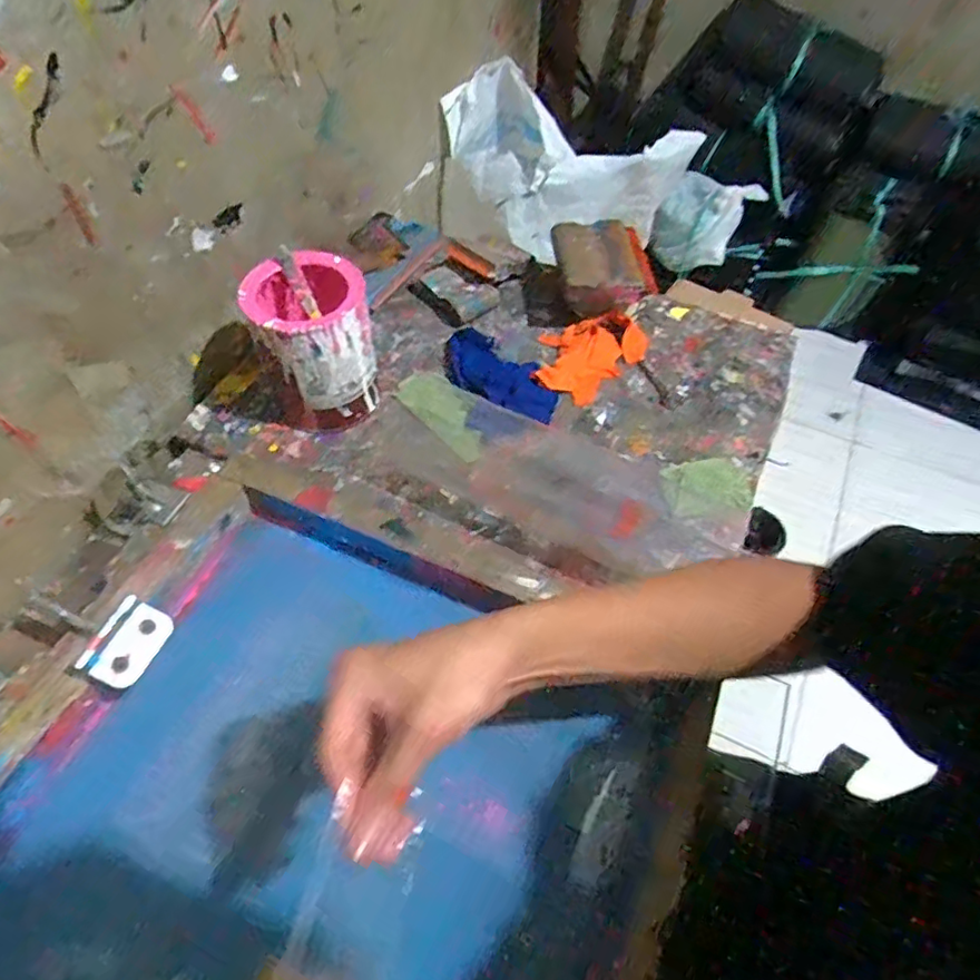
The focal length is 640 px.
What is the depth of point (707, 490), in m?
0.621
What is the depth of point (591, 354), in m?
0.702
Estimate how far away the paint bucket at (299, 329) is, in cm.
62.3
